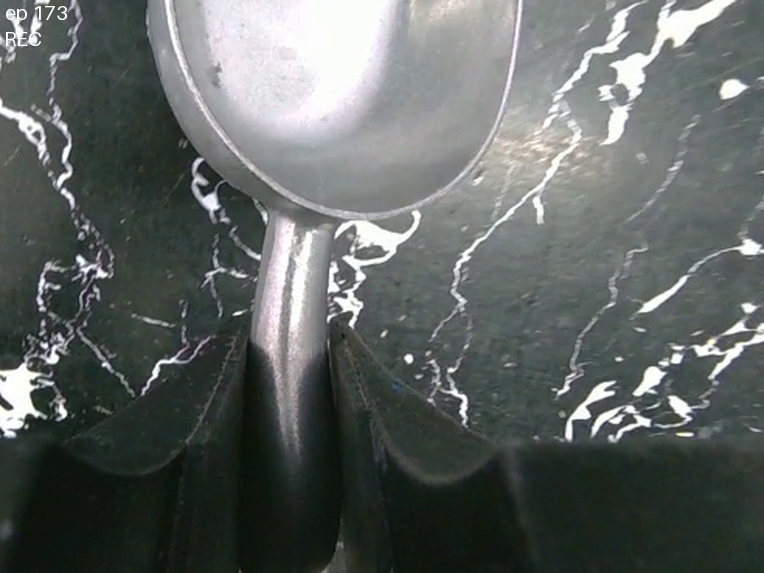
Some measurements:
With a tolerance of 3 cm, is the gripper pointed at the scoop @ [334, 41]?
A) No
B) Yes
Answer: A
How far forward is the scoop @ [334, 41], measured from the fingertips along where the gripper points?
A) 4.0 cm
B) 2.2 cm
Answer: A
